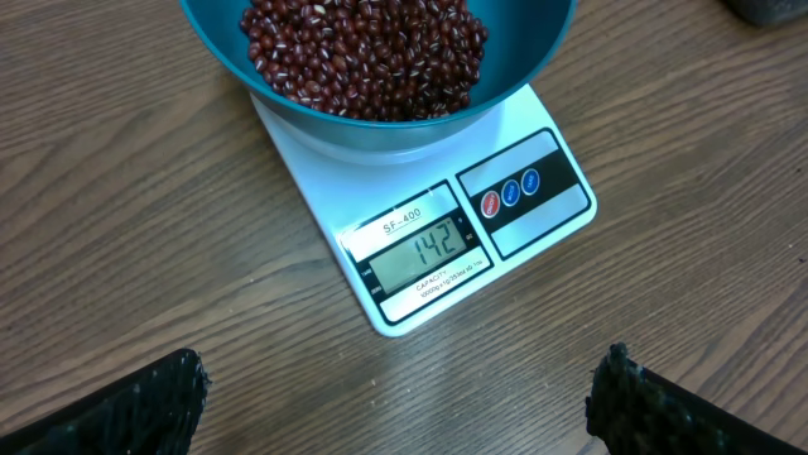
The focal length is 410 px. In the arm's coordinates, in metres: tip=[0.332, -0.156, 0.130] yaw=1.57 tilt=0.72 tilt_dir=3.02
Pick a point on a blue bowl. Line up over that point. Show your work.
Blue bowl: pixel (525, 23)
Where the gripper would land: (378, 353)
Error right in the image ≈ 0.067 m
Error up in the image ≈ 0.161 m
Image right, in the arm's axes = (cos(yaw), sin(yaw)) = (cos(1.57), sin(1.57)) = (0.001, 1.000)
Image up, in the arm's axes = (-sin(yaw), cos(yaw)) = (-1.000, 0.001)
Move = error right × image right + error up × image up = 0.067 × (0.001, 1.000) + 0.161 × (-1.000, 0.001) = (-0.161, 0.067) m
Goal = tip + move = (0.332, -0.156) + (-0.161, 0.067) = (0.171, -0.089) m
Distance to move = √((-0.161)² + 0.067²) = 0.174 m
Already lined up (within 0.02 m)? 0.174 ≥ 0.02, so no
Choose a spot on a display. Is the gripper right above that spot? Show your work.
Display: pixel (433, 245)
Where the gripper would land: (378, 353)
Error right in the image ≈ 0.028 m
Error up in the image ≈ 0.058 m
Image right, in the arm's axes = (cos(yaw), sin(yaw)) = (cos(1.57), sin(1.57)) = (0.001, 1.000)
Image up, in the arm's axes = (-sin(yaw), cos(yaw)) = (-1.000, 0.001)
Move = error right × image right + error up × image up = 0.028 × (0.001, 1.000) + 0.058 × (-1.000, 0.001) = (-0.058, 0.028) m
Goal = tip + move = (0.332, -0.156) + (-0.058, 0.028) = (0.274, -0.128) m
Distance to move = √((-0.058)² + 0.028²) = 0.064 m
Lined up (within 0.02 m)? 0.064 ≥ 0.02, so no
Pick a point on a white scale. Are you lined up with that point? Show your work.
White scale: pixel (442, 212)
Where the gripper would land: (378, 353)
Error right in the image ≈ 0.033 m
Error up in the image ≈ 0.076 m
Image right, in the arm's axes = (cos(yaw), sin(yaw)) = (cos(1.57), sin(1.57)) = (0.001, 1.000)
Image up, in the arm's axes = (-sin(yaw), cos(yaw)) = (-1.000, 0.001)
Move = error right × image right + error up × image up = 0.033 × (0.001, 1.000) + 0.076 × (-1.000, 0.001) = (-0.076, 0.033) m
Goal = tip + move = (0.332, -0.156) + (-0.076, 0.033) = (0.256, -0.123) m
Distance to move = √((-0.076)² + 0.033²) = 0.083 m
Lined up (within 0.02 m)? 0.083 ≥ 0.02, so no
